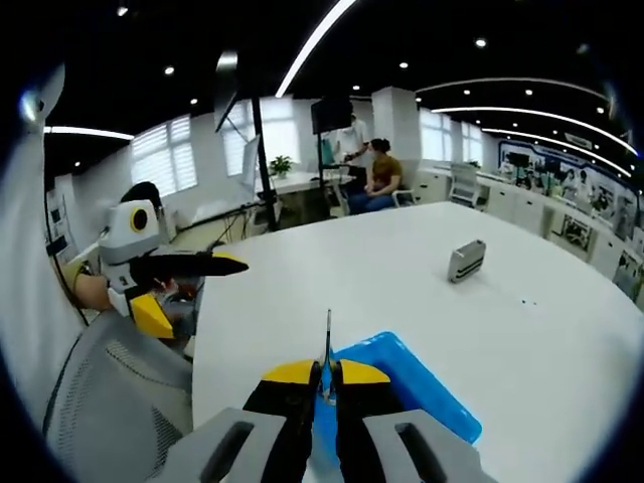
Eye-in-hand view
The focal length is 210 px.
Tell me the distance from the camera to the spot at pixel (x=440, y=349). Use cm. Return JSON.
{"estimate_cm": 24.8}
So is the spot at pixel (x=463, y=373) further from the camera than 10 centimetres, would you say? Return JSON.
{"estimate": true}
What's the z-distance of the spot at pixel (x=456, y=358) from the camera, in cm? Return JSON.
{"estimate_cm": 22.8}
